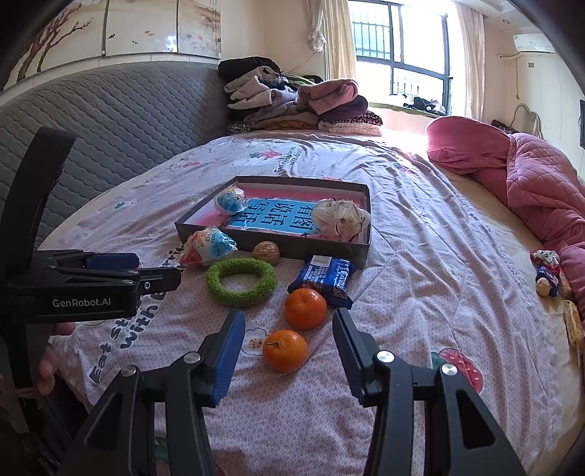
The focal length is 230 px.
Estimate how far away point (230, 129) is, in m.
1.27
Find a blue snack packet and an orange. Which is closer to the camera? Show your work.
Blue snack packet: at (328, 275), depth ≈ 23.5 cm
Orange: at (285, 351), depth ≈ 17.1 cm
Comparison: 17.1 < 23.5
Answer: orange
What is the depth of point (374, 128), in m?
1.10
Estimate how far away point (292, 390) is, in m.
0.16
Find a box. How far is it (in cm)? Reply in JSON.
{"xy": [295, 227], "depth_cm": 35.5}
